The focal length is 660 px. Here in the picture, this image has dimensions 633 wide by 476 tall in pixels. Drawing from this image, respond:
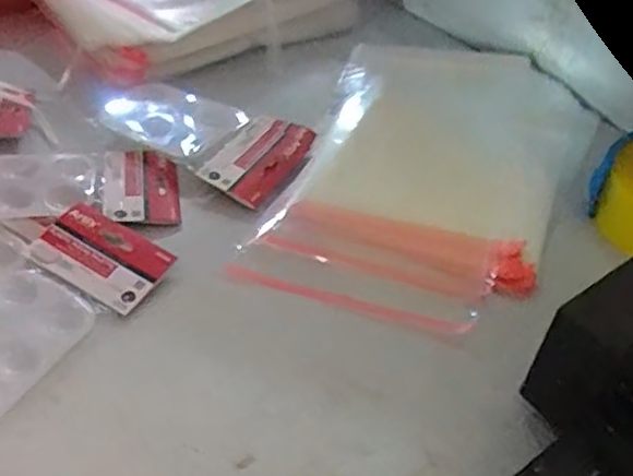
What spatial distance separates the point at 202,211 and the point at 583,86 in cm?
42.7

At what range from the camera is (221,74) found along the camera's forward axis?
0.71 meters

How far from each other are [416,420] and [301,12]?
51.1cm

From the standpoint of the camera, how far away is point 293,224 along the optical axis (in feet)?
1.87

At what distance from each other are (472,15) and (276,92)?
0.807 ft

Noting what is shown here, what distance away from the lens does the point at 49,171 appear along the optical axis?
1.872 feet

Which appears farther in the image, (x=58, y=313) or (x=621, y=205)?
(x=621, y=205)

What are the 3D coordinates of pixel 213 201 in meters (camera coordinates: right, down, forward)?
(-0.090, -0.032, 0.573)

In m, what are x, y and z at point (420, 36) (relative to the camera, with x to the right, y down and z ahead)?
(0.125, -0.242, 0.788)

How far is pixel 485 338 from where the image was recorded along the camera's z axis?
18.92 inches

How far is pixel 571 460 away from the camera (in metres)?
0.36

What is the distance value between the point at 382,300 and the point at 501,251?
111 mm

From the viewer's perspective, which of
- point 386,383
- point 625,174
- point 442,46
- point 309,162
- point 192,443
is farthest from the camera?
point 442,46

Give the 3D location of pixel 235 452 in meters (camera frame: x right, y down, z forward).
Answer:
(-0.051, 0.133, 0.407)

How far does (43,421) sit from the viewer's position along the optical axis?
41.4 cm

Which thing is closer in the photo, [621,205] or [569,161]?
[621,205]

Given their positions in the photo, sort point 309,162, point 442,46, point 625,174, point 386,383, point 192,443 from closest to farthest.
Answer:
1. point 192,443
2. point 386,383
3. point 625,174
4. point 309,162
5. point 442,46

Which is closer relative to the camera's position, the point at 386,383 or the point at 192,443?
the point at 192,443

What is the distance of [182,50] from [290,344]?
1.244 ft

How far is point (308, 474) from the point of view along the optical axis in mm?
401

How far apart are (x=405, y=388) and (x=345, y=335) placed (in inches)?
2.25

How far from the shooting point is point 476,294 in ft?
1.68

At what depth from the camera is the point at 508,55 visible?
0.75 m
